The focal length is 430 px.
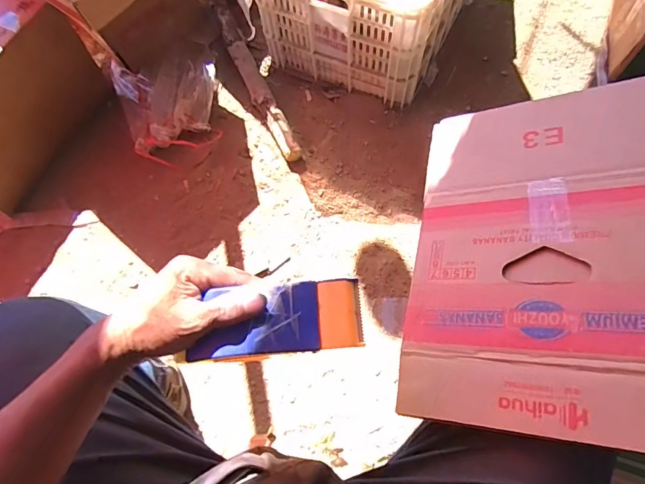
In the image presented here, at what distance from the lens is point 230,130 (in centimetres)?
106.4

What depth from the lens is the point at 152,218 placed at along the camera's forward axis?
3.239 ft

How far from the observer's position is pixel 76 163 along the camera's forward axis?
3.372 feet

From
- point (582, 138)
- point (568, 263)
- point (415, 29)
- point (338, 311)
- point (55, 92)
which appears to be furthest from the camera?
point (55, 92)

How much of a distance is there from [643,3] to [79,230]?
4.617ft

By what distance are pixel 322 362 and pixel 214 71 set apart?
0.781 metres

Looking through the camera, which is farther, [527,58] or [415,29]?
[527,58]

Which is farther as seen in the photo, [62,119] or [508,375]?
[62,119]

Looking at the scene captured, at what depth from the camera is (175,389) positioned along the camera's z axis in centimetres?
78.5

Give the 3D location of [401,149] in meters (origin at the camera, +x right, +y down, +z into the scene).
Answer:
(0.189, -0.220, 1.025)

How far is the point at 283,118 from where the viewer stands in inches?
40.87

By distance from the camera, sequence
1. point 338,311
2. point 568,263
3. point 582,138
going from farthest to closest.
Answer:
point 582,138 > point 568,263 > point 338,311

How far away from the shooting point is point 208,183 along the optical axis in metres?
1.016

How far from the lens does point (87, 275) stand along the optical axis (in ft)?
3.125

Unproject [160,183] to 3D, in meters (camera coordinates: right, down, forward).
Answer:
(-0.381, -0.138, 1.009)

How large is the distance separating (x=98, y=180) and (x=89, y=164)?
0.051m

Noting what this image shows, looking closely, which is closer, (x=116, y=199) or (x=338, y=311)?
(x=338, y=311)

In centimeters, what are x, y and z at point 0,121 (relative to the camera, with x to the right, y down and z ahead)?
(-66.9, -25.0, 89.5)

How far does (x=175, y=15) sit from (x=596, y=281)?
117.0 cm

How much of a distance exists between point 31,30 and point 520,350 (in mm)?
1065

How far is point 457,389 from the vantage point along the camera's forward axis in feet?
1.335

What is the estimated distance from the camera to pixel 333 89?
1062 mm

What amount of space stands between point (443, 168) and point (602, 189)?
0.598ft
